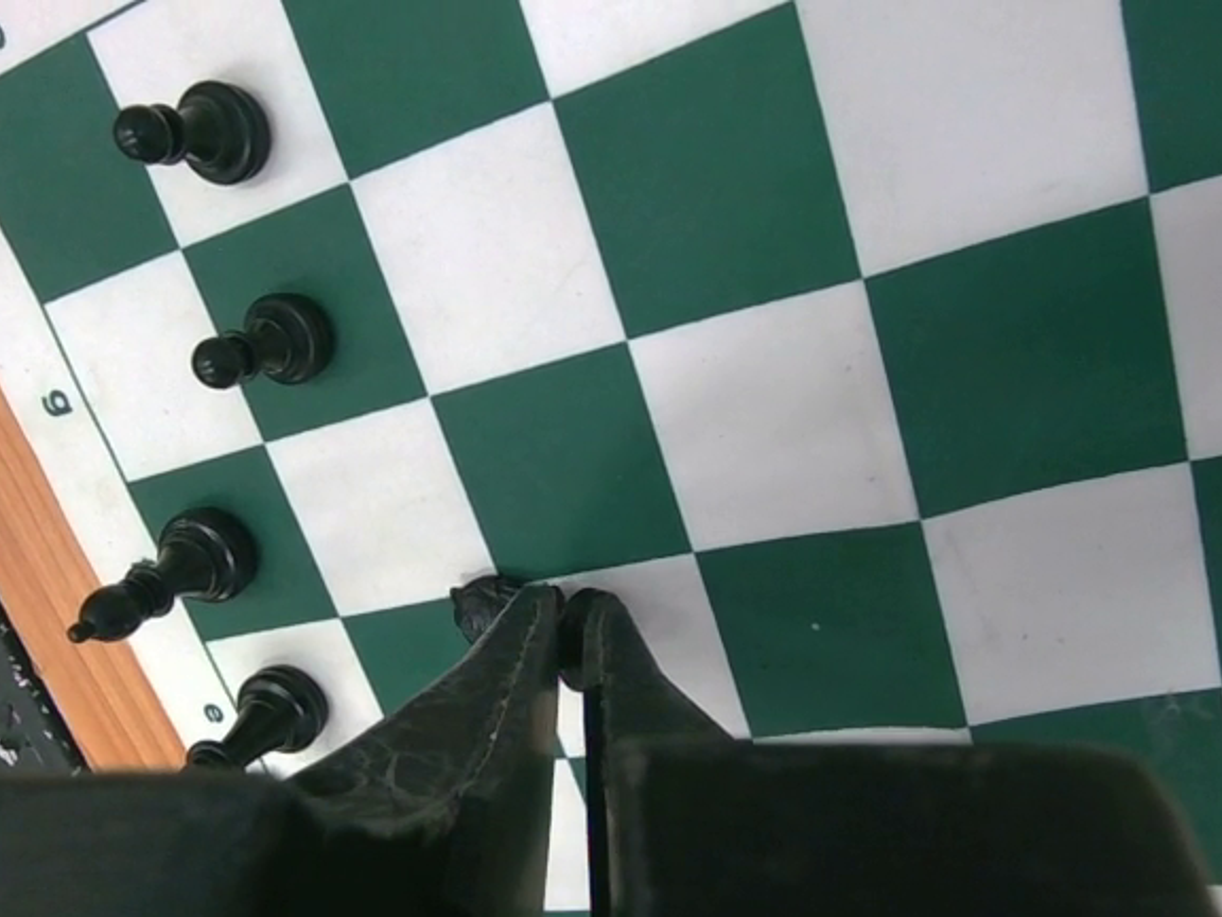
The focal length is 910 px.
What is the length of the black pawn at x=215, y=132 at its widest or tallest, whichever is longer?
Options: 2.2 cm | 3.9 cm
2.2 cm
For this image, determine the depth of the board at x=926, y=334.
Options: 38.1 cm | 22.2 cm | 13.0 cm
13.0 cm
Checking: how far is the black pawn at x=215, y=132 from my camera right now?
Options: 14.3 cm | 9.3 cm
14.3 cm
